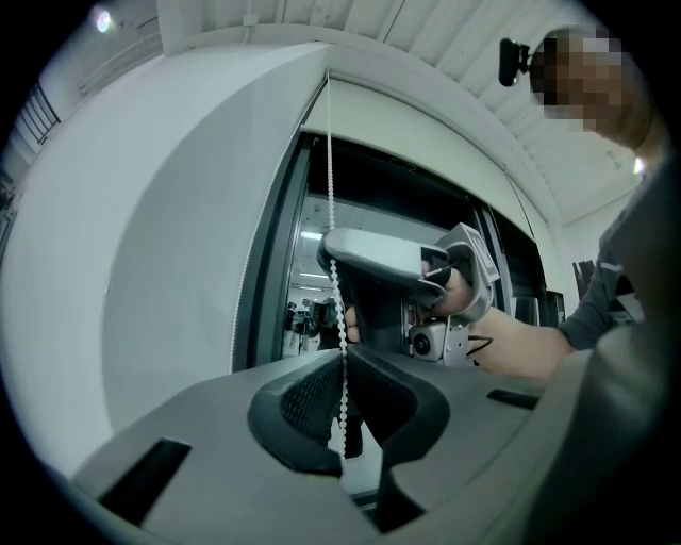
1. From the camera, how far is the surface at (411, 291)?
12.1 cm.
2. What distance separates the surface at (389, 328) from the camera?
13.4 cm.
3. What is the depth value of the surface at (383, 243)?
11.0 cm.
